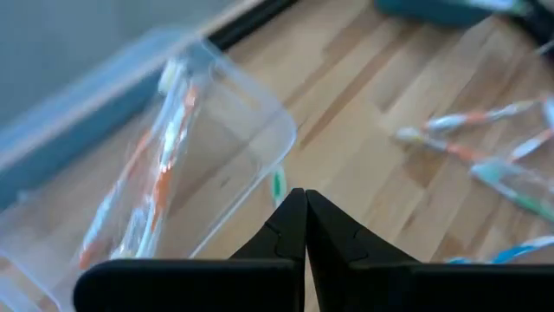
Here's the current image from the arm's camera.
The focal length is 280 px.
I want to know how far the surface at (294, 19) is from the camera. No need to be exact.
36 cm
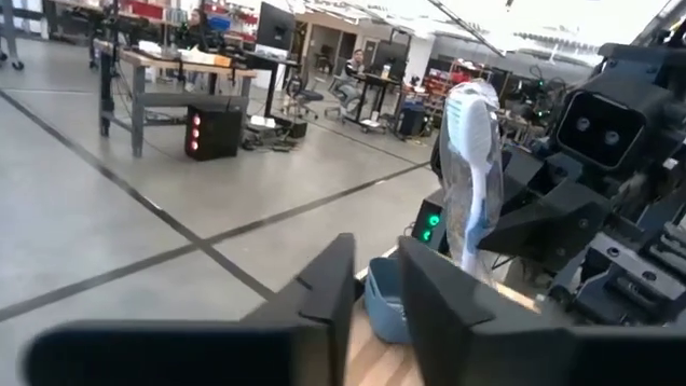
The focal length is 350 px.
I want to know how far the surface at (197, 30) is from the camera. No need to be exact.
374 cm
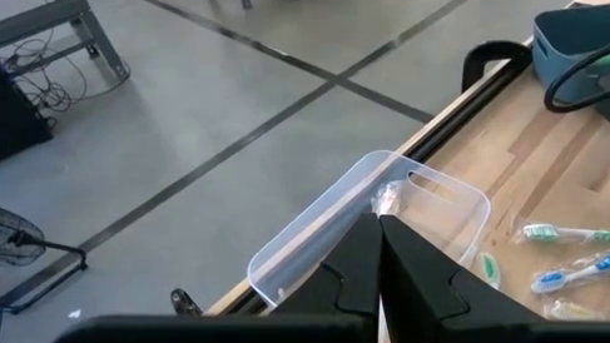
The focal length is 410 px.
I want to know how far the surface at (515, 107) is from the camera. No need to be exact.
56 cm
